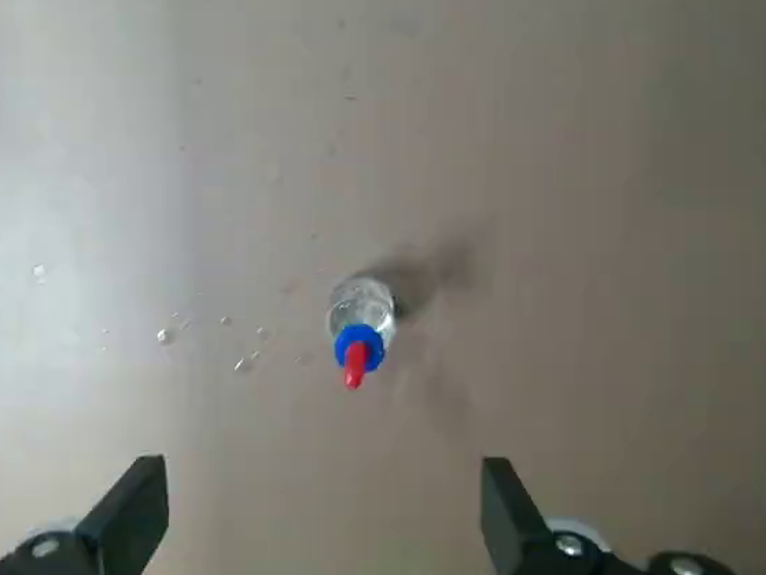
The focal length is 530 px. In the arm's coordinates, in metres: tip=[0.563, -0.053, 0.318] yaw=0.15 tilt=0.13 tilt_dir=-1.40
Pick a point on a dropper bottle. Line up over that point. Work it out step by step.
Dropper bottle: pixel (360, 327)
Going straight down, the gripper lands at: (347, 251)
Error right in the image ≈ 0.011 m
Error up in the image ≈ -0.033 m
Image right, in the arm's axes = (cos(yaw), sin(yaw)) = (cos(0.15), sin(0.15)) = (0.989, 0.149)
Image up, in the arm's axes = (-sin(yaw), cos(yaw)) = (-0.149, 0.989)
Move = error right × image right + error up × image up = 0.011 × (0.989, 0.149) + (-0.033) × (-0.149, 0.989) = (0.016, -0.031) m
Target = tip + move = (0.563, -0.053) + (0.016, -0.031) = (0.579, -0.084) m
Length of the move = √(0.016² + (-0.031)²) = 0.035 m
Lined up already (within 0.02 m)? 0.035 ≥ 0.02, so no
